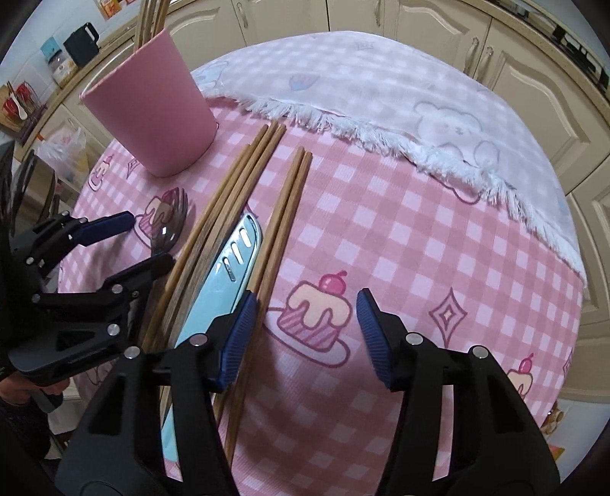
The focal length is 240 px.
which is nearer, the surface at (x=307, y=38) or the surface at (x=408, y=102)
The surface at (x=408, y=102).
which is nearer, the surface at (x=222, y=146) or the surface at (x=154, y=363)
The surface at (x=154, y=363).
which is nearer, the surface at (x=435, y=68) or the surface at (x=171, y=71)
The surface at (x=171, y=71).
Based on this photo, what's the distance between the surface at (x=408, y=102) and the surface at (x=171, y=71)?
18.8 cm.
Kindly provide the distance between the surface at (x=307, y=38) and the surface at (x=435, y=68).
16.9 cm.
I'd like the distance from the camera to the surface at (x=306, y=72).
19.8 cm.
